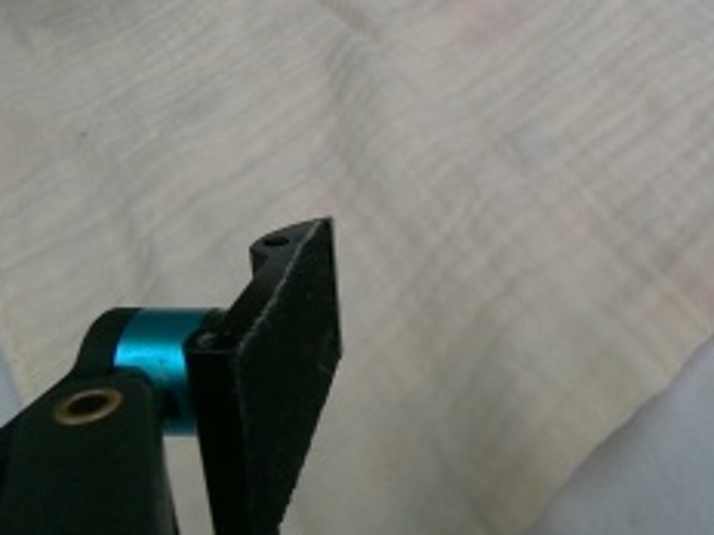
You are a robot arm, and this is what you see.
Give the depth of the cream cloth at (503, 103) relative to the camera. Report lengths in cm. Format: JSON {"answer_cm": 19.4}
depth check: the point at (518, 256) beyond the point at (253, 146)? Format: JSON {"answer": false}
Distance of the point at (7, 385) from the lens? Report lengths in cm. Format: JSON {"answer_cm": 18.9}
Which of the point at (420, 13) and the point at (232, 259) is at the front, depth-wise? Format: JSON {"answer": "point at (232, 259)"}
